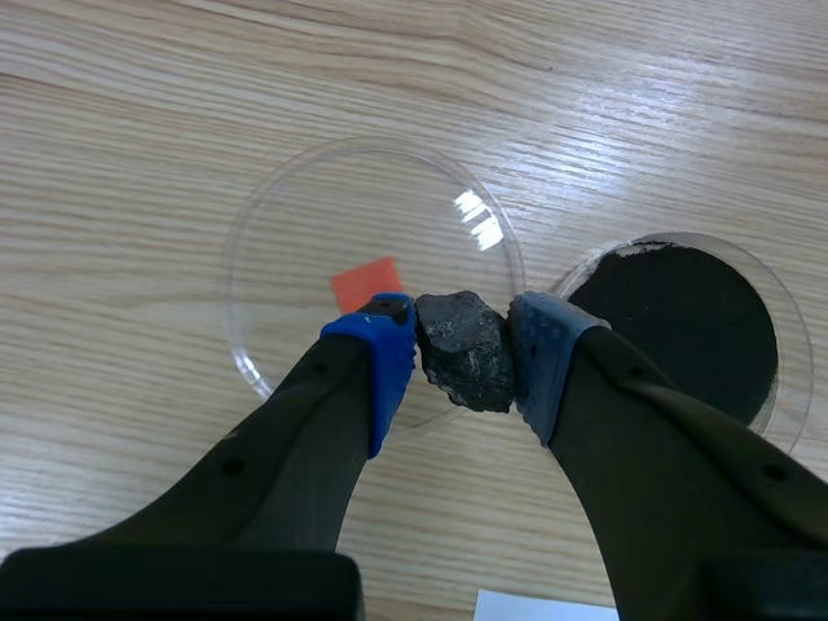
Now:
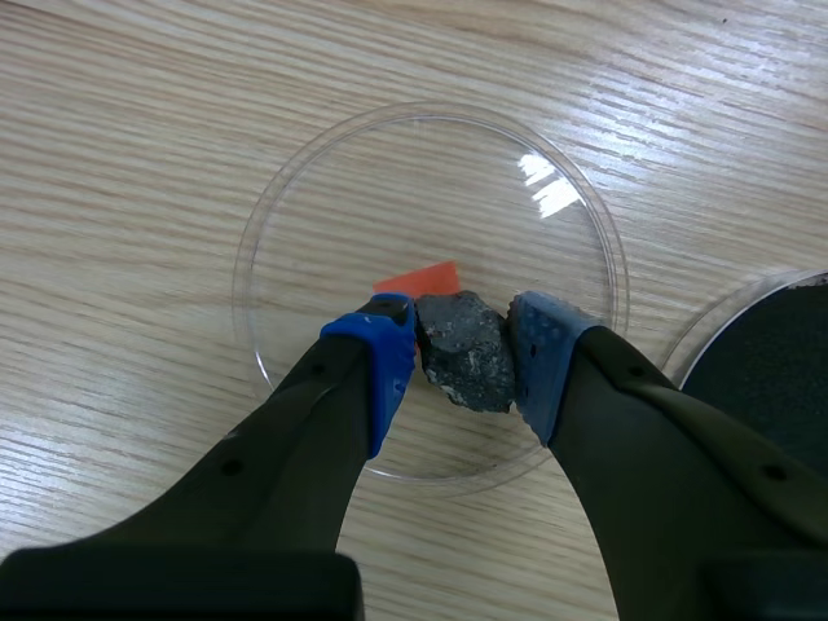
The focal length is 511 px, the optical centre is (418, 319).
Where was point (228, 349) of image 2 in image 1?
[191, 337]
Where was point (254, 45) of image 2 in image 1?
[202, 99]
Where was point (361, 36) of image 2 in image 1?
[286, 89]
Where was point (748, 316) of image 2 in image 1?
[595, 279]
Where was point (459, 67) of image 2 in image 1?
[362, 109]
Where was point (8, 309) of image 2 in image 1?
out of view
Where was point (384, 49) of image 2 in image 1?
[304, 98]
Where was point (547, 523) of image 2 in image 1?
[462, 457]
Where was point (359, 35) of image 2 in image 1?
[284, 88]
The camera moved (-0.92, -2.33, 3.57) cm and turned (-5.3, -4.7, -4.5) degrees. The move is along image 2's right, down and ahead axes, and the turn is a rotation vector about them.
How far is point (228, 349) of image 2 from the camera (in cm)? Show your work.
Same point in image 1: (191, 337)
Lens distortion: small
With the camera's turn undone = (191, 337) rotated by (5.3, 4.7, 4.5) degrees = (240, 274)
Shift in y = 274 − 349 = -75 px
Pixels from centre = 274 − 319 = -45 px
Depth = (focal length × move down − pixels from centre × move ahead) / shift = (511 × (-2.33) − (-45) × 3.57) / (-75) = (-1190.63 − (-160.65)) / (-75) = -1029.98 / (-75) = 13.7 cm
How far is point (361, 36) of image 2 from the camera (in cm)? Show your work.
Same point in image 1: (286, 89)
Lens distortion: small
With the camera's turn undone = (286, 89) rotated by (5.3, 4.7, 4.5) degrees = (345, 25)
Shift in x = 345 − 361 = -16 px
Pixels from centre = 345 − 418 = -73 px
Depth = (focal length × move right − pixels from centre × move ahead) / shift = (511 × (-0.92) − (-73) × 3.57) / (-16) = (-470.12 − (-260.61)) / (-16) = -209.51 / (-16) = 13.1 cm
